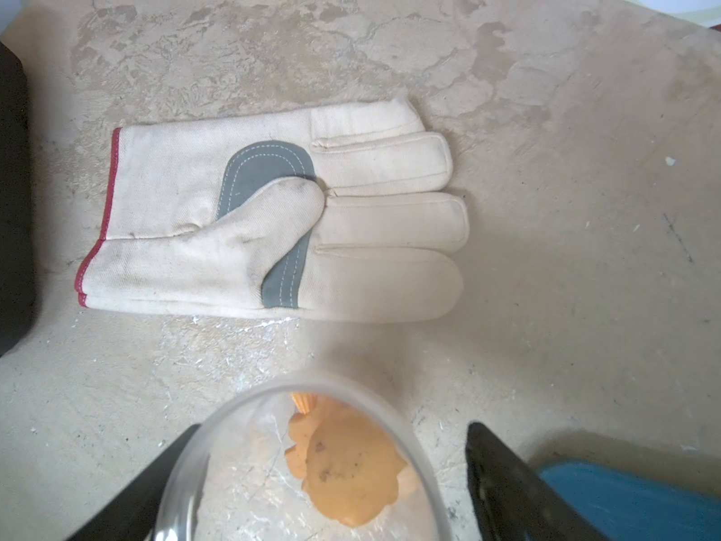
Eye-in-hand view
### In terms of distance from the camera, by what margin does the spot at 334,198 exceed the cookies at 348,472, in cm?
approximately 7.1 cm

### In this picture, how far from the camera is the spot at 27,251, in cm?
approximately 19.4 cm

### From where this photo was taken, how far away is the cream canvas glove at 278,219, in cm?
approximately 18.4 cm

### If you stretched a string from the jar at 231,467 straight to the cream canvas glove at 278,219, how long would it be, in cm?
approximately 14.0 cm

